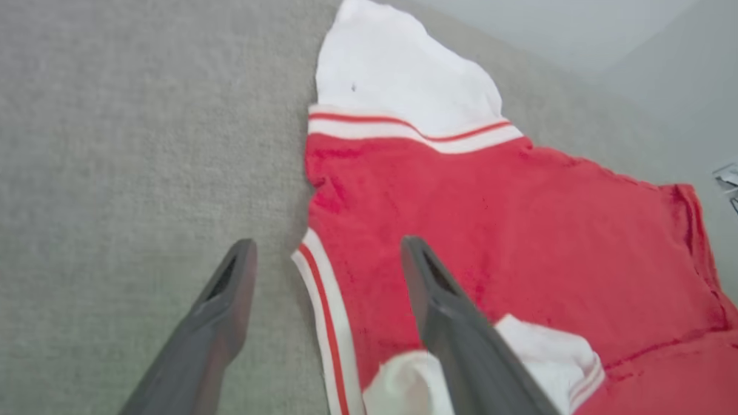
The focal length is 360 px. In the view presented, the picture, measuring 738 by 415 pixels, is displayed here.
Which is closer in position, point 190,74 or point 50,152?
point 50,152

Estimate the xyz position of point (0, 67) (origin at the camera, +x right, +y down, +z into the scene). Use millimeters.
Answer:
(-159, -60, 136)

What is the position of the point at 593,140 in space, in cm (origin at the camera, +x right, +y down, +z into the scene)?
(21.0, -6.3, 36.2)

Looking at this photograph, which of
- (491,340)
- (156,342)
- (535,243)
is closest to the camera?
(491,340)

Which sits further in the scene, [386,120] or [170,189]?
[386,120]

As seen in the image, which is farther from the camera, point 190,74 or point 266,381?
point 190,74

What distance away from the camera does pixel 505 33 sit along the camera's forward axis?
622 mm

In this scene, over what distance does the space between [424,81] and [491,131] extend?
5.6 cm

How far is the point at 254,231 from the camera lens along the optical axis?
0.525 ft

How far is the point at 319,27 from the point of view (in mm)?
243

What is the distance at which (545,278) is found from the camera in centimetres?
23.6

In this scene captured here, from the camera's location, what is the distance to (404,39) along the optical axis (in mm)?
255

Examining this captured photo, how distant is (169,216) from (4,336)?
0.215 feet

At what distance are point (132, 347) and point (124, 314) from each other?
0.012 metres

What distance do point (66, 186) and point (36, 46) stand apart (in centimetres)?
7.6

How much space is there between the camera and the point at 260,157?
6.94 inches

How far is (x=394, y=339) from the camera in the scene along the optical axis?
0.546ft

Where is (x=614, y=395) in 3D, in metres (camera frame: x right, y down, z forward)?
(0.138, 0.106, 0.221)

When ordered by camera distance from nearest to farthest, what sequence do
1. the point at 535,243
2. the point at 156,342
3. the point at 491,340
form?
the point at 491,340
the point at 156,342
the point at 535,243

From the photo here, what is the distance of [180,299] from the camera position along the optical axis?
0.445 feet

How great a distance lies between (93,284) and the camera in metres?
0.123

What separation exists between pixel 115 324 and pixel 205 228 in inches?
1.87

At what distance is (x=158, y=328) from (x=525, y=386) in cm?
12.2
